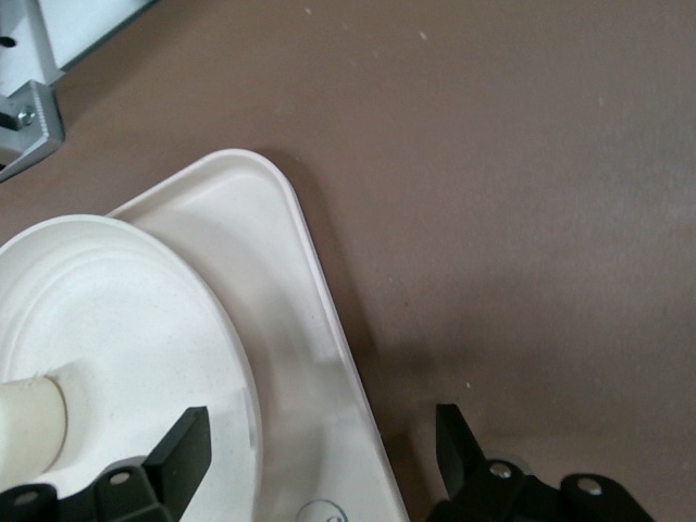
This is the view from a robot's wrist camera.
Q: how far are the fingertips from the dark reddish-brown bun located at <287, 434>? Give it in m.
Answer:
I don't see the dark reddish-brown bun anywhere in the frame.
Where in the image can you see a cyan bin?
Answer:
I'd need a view that shows the cyan bin, and this one doesn't.
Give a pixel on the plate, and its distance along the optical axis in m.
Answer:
<121, 327>, 0.214 m
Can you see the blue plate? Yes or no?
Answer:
No.
